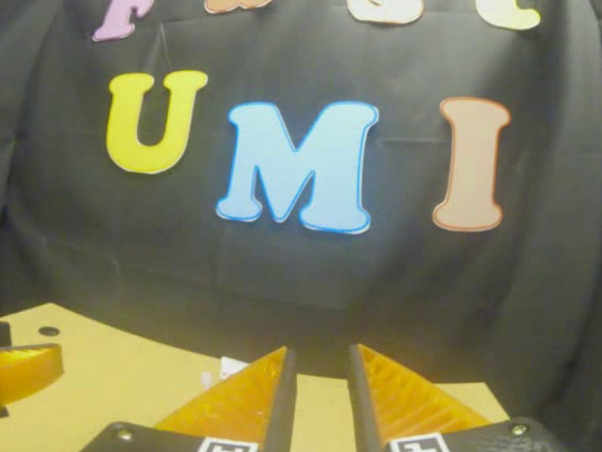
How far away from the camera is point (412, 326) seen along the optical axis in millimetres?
687

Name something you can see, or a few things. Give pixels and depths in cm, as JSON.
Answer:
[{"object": "table", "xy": [105, 390], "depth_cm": 50.2}]

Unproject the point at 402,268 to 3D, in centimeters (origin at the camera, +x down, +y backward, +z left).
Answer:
(9.9, -68.8, -20.0)

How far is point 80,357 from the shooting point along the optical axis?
58.0 cm

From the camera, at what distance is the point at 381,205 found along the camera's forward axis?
2.265ft

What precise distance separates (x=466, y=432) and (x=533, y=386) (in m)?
0.795

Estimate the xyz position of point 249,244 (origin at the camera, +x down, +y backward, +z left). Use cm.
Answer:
(4.6, -76.9, 11.1)

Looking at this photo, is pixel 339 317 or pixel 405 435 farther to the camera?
pixel 339 317

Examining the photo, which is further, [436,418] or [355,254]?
[355,254]

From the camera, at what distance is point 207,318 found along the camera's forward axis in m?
0.787

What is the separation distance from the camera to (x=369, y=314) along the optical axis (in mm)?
701

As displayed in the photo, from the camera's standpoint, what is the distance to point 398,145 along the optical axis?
0.689 m

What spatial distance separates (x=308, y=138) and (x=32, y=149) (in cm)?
89.3

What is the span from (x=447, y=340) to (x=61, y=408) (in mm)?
745

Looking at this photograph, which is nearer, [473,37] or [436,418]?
[436,418]

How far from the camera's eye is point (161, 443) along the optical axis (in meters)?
0.070

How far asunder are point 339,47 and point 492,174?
478mm

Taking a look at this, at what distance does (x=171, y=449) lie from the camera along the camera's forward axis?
68 mm
